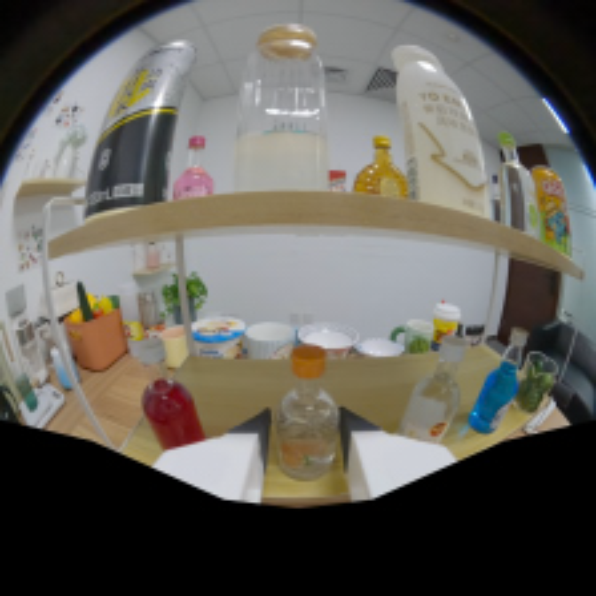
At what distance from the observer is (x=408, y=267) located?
76.39 inches

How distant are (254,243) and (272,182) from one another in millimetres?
1871

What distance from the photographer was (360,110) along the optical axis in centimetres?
155.8

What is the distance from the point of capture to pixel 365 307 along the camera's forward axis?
203.6 cm

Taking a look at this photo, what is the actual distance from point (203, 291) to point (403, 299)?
5.568 feet

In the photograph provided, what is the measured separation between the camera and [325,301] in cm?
201.8

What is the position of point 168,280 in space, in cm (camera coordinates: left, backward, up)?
(92.2, -147.8, 13.5)

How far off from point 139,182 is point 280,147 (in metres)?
0.070

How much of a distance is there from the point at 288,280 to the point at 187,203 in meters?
1.902

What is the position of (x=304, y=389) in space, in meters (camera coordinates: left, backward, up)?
(-0.003, -0.115, -0.047)

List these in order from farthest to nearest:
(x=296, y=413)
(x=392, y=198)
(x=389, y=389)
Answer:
(x=389, y=389), (x=296, y=413), (x=392, y=198)

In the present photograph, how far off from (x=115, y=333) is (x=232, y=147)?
1832 mm

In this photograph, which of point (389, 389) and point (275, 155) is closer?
point (275, 155)

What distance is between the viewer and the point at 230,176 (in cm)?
172.5

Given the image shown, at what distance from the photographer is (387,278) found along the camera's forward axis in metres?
1.964

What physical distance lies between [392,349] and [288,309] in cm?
150.1

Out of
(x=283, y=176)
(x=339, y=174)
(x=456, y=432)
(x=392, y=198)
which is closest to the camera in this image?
(x=392, y=198)

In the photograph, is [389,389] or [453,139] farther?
[389,389]

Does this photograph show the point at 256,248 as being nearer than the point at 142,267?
No

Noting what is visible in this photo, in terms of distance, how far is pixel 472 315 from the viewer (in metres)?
2.078

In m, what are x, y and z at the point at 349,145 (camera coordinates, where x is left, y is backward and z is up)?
(-0.451, -1.663, 1.350)

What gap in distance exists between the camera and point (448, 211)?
0.065 meters

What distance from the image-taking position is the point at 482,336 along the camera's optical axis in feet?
1.003
